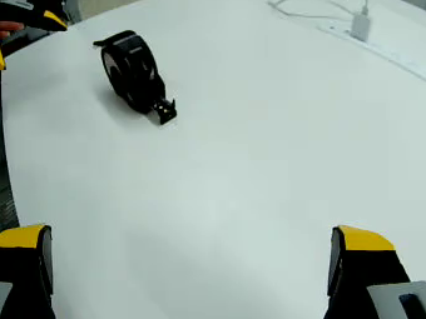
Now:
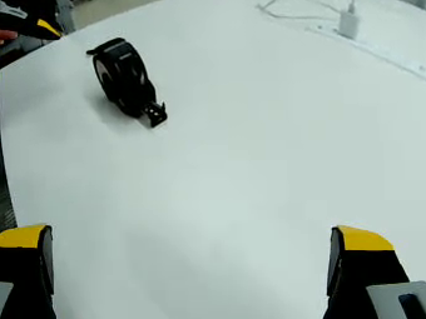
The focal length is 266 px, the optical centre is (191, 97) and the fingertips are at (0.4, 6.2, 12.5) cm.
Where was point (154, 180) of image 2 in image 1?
[161, 179]
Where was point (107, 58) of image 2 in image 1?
[116, 51]
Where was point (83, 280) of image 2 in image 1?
[82, 279]
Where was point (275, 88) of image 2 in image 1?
[286, 88]
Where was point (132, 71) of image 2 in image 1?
[142, 66]
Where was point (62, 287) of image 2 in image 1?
[61, 286]
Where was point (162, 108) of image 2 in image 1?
[172, 105]
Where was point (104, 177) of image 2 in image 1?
[109, 173]
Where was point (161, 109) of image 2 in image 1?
[170, 106]
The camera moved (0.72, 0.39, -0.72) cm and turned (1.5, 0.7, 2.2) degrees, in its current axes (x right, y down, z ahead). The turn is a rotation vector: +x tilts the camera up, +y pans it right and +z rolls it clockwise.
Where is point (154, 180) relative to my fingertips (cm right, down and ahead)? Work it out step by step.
In image 1: (161, 179)
Lens distortion: small
Corrected for the turn = (161, 179) rotated by (-1.5, -0.7, -2.2) degrees = (161, 188)
Parallax in y = 188 - 180 = 8 px, too small to triangulate
Depth by eye ≈ 24.3 cm
Right of the camera ≈ -3.5 cm
Down from the camera ≈ 8.0 cm
Offset = (right, down, depth) - fingertips = (-3.5, 8.0, 24.3) - (0.4, 6.2, 12.5) = (-3.9, 1.8, 11.8) cm
Between the fingers? no
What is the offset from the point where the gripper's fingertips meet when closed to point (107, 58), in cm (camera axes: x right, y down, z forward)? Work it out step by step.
In image 1: (116, 51)
Lens distortion: small
Corrected for the turn = (116, 51) rotated by (-1.5, -0.7, -2.2) degrees = (111, 61)
Parallax in x = 111 - 107 = 4 px, too small to triangulate
Depth by eye ≈ 30.0 cm
Right of the camera ≈ -9.9 cm
Down from the camera ≈ -4.6 cm
Offset = (right, down, depth) - fingertips = (-9.9, -4.6, 30.0) - (0.4, 6.2, 12.5) = (-10.3, -10.8, 17.5) cm
Between the fingers? no
